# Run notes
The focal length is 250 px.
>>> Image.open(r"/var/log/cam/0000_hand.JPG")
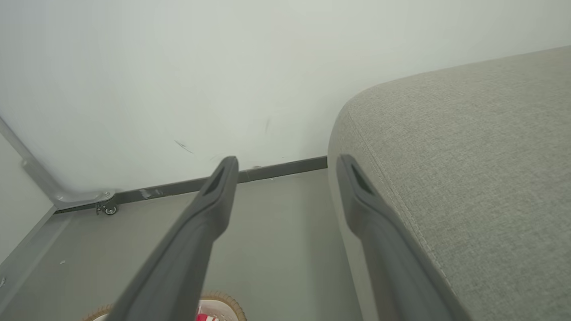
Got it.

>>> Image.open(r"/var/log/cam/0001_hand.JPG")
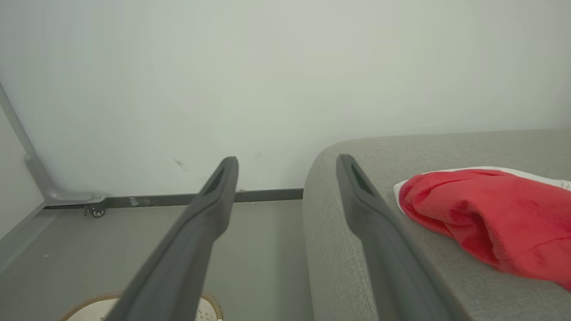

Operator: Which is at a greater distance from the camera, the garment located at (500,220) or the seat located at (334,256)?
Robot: The seat
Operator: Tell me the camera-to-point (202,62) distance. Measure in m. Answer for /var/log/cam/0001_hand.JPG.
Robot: 0.698 m
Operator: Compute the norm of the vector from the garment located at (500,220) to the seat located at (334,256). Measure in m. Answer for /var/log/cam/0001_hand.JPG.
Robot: 0.194 m
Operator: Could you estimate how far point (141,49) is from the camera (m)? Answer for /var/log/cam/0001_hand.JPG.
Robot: 0.677 m
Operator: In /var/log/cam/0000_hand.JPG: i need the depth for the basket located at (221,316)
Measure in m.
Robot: 0.381 m
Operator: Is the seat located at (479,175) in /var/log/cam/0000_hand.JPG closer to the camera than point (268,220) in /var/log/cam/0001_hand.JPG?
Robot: Yep
